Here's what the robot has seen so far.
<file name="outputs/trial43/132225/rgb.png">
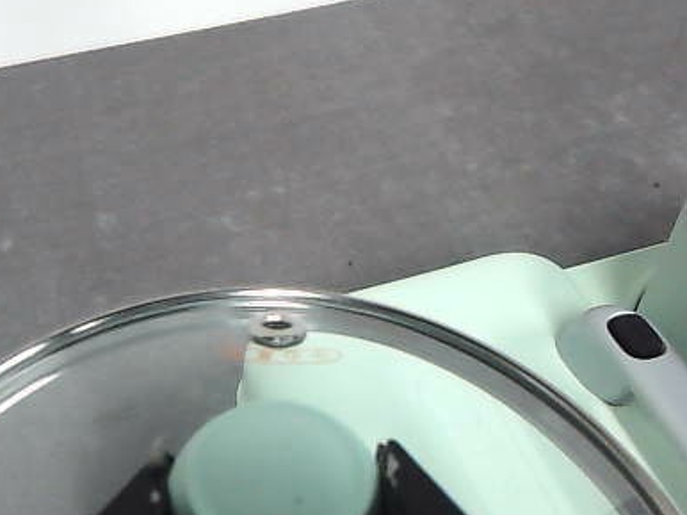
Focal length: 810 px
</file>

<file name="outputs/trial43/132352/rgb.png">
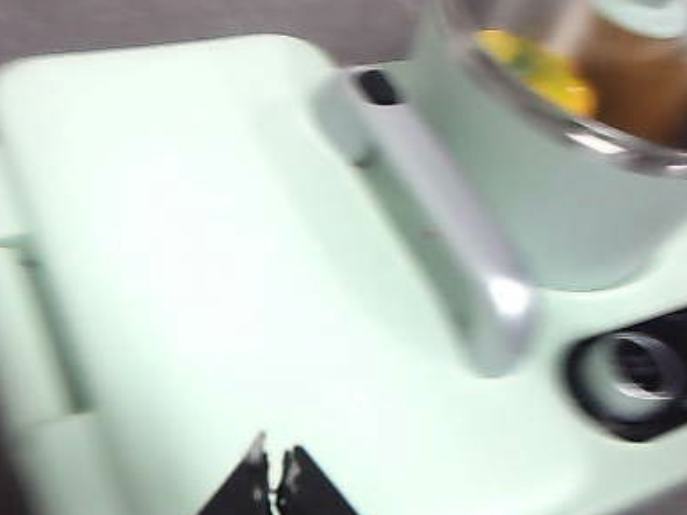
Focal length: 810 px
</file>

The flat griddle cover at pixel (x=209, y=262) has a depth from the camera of 11.9 inches.
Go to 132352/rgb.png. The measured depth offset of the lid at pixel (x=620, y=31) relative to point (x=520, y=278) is 2.6 inches.
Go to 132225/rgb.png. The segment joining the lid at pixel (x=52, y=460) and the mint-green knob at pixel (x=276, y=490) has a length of 3.0 inches.
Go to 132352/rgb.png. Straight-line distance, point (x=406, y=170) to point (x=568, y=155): 2.6 inches.
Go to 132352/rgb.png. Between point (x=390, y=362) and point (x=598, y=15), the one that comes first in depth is point (x=390, y=362).
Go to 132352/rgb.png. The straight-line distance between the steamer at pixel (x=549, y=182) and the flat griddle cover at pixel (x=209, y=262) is 5.7 inches.
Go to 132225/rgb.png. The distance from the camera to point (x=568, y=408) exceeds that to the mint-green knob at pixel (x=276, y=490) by 2.8 inches.
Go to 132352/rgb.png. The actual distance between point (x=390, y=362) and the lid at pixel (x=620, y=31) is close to 7.0 inches.
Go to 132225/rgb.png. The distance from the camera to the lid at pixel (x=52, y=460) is 6.2 inches.
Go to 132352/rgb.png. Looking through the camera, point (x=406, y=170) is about 12.5 inches away.
